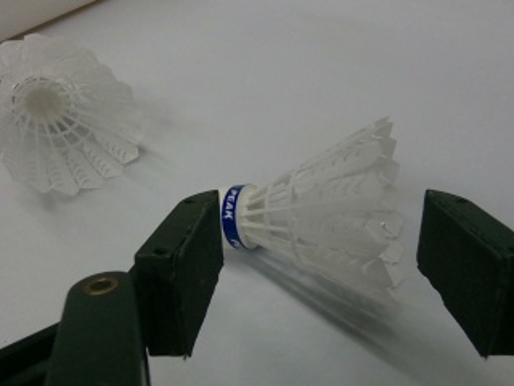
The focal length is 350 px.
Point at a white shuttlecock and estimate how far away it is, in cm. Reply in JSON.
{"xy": [61, 116], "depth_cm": 19.1}
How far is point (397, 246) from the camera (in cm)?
14.4
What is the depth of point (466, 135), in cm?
18.2
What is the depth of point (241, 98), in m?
0.216
